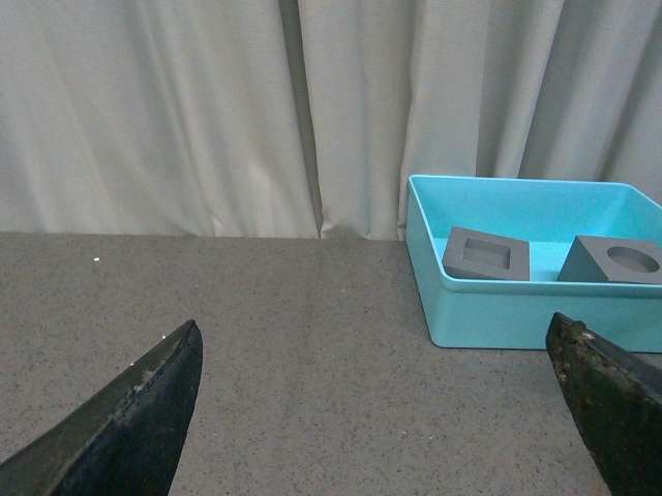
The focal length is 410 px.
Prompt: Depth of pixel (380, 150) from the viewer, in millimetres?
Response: 574

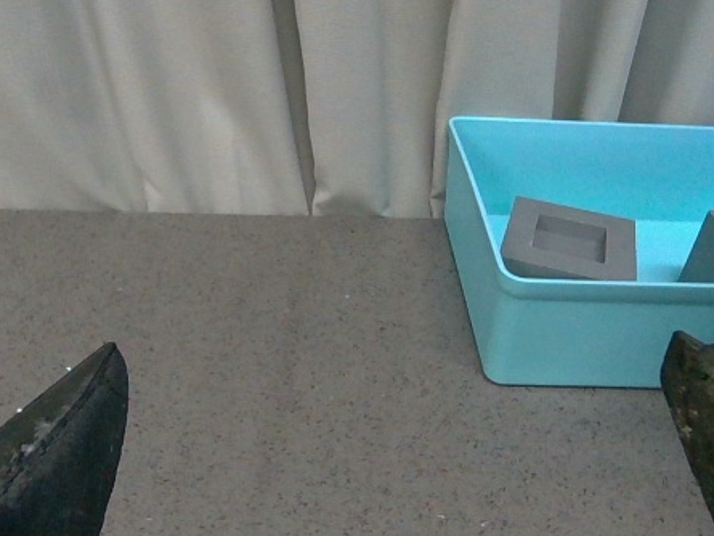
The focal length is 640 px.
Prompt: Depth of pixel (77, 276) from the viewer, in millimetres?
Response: 538

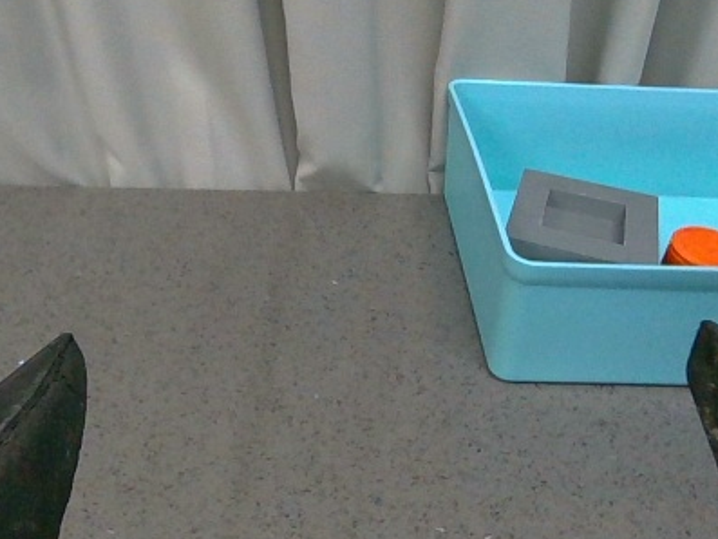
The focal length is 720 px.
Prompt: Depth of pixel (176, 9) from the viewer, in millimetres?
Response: 536

